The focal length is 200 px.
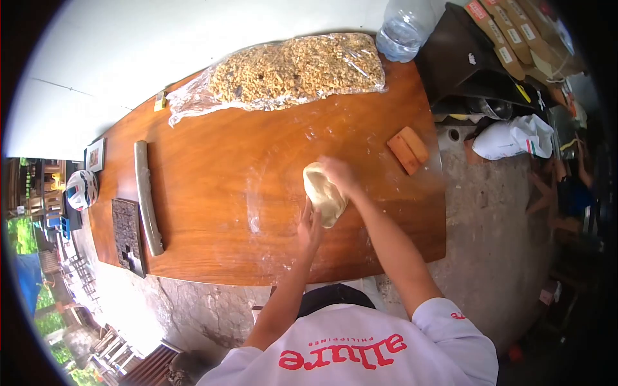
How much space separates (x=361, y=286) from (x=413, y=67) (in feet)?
2.67

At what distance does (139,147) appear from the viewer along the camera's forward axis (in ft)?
2.10

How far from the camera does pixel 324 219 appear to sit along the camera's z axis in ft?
1.87

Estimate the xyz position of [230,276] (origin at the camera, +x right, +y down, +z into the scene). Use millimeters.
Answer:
(-306, 332, 680)

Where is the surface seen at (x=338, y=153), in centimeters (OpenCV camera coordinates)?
(9.6, -12.1, 61.7)

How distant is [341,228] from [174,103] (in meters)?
0.85

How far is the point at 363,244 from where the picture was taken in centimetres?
62.1

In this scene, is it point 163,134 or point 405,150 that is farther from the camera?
point 163,134

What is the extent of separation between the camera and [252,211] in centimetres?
65.1

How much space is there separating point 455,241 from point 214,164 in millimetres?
1839

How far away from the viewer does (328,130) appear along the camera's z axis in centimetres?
61.6

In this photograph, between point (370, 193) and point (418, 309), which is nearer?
point (418, 309)

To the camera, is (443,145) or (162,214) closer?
(162,214)

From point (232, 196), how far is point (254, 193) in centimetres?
9.0

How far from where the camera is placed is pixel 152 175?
701mm

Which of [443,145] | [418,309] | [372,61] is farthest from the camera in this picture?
[443,145]

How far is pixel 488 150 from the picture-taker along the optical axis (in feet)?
3.60

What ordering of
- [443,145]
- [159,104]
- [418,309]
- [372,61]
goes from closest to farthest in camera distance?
1. [418,309]
2. [372,61]
3. [159,104]
4. [443,145]

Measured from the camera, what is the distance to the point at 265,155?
0.63 metres

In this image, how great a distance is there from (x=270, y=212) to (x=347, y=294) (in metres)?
0.35

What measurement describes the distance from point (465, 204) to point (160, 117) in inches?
85.07

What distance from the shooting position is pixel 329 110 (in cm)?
61.5

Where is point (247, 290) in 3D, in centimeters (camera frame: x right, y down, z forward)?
(-53.4, 86.5, 152.3)
